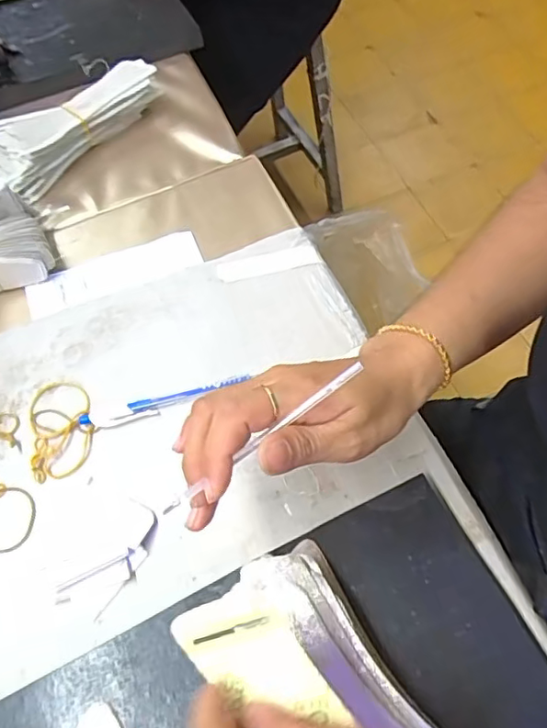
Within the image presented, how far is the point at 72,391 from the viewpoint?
0.444m

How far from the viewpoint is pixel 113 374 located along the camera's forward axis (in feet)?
1.466

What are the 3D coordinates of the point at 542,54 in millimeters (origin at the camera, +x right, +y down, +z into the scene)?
(762, -878, 1642)

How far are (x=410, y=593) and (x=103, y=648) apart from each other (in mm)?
181

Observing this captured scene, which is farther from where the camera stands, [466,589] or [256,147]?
[256,147]

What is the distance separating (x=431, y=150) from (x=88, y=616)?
150.1 cm

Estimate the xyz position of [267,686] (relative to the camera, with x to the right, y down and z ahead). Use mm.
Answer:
(-3, 134, 244)

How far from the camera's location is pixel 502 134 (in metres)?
1.533

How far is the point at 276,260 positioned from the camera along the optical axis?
0.490 meters

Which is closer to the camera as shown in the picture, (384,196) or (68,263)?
(68,263)

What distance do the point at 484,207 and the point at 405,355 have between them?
4.071 ft

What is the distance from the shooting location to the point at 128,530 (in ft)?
1.271

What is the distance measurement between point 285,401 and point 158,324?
217 millimetres

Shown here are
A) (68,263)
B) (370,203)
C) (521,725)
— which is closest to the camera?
(521,725)

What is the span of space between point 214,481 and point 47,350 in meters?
0.259

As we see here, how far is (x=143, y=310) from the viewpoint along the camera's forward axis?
47.3cm

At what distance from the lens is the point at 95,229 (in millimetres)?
528

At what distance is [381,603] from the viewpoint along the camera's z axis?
34.5cm

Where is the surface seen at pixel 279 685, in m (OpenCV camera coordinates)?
(0.003, 0.133, 0.244)

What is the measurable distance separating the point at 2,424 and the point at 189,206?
0.824 ft

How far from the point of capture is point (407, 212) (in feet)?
4.817

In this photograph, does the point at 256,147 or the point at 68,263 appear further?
the point at 256,147

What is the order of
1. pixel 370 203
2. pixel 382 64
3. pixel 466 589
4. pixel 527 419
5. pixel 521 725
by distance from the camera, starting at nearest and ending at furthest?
pixel 521 725 → pixel 466 589 → pixel 527 419 → pixel 370 203 → pixel 382 64
